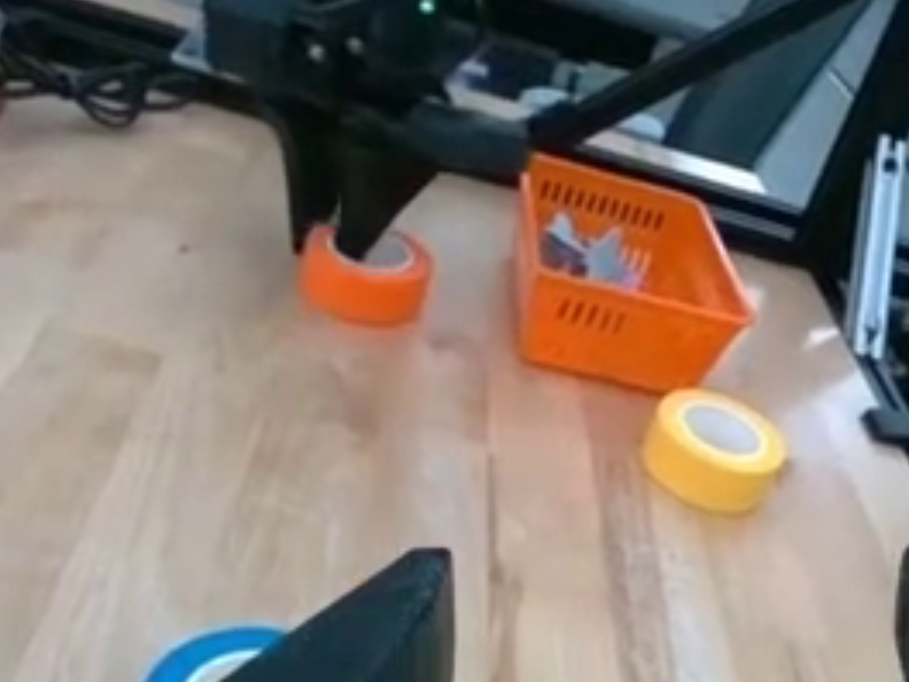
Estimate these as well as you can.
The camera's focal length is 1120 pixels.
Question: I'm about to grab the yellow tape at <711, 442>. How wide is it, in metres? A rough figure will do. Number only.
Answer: 0.06

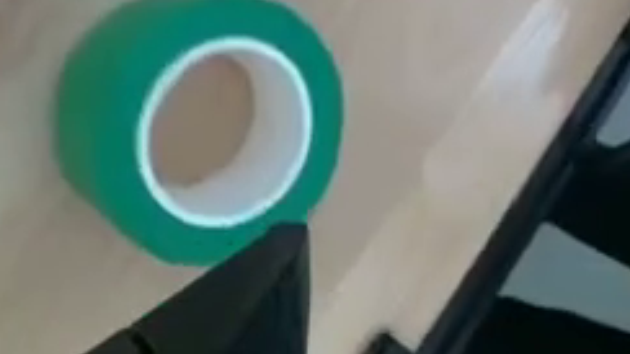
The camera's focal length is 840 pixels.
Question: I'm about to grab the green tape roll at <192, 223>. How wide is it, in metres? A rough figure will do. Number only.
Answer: 0.06

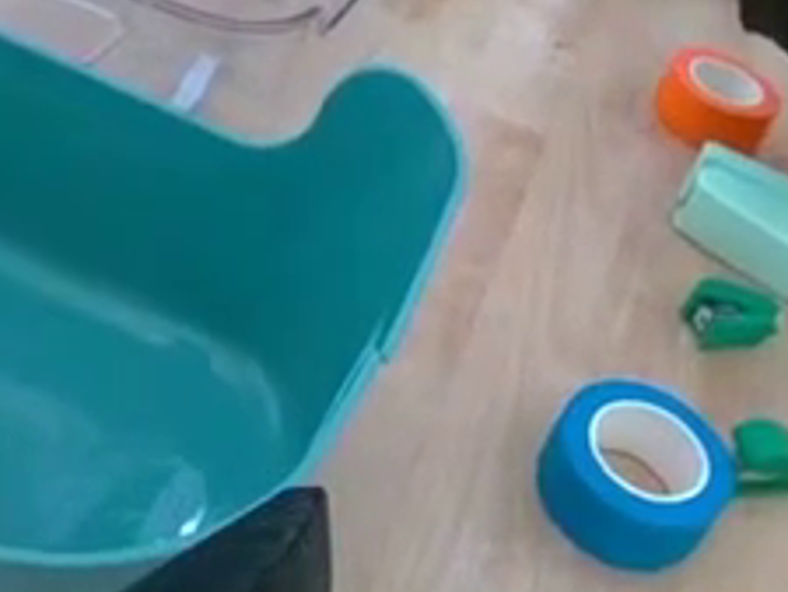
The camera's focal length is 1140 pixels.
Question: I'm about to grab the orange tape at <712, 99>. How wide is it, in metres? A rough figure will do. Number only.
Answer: 0.06

